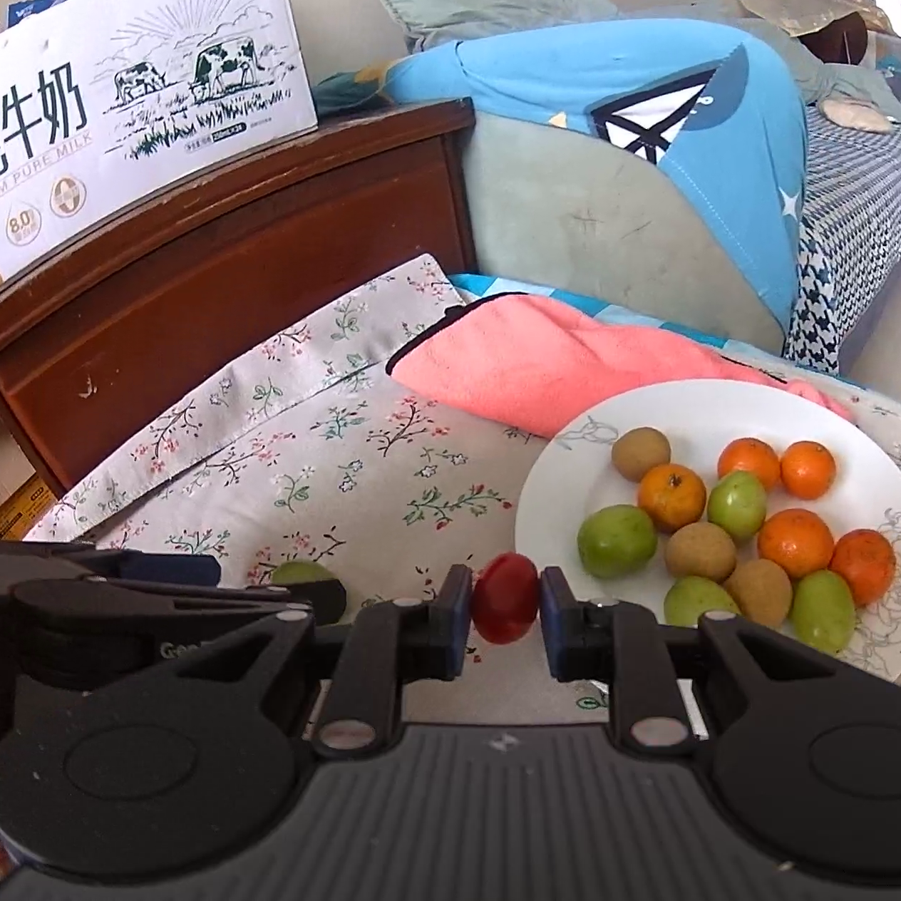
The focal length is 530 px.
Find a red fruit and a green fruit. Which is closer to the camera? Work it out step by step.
Red fruit: at (507, 590), depth ≈ 12.9 cm
Green fruit: at (618, 535), depth ≈ 21.1 cm
Depths: 12.9 < 21.1
Answer: red fruit
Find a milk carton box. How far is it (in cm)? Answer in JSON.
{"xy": [143, 82], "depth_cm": 26.2}
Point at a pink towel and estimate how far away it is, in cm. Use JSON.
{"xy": [523, 361], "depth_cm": 33.0}
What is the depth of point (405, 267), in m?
0.455
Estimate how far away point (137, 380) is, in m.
0.329
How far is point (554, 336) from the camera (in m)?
0.337
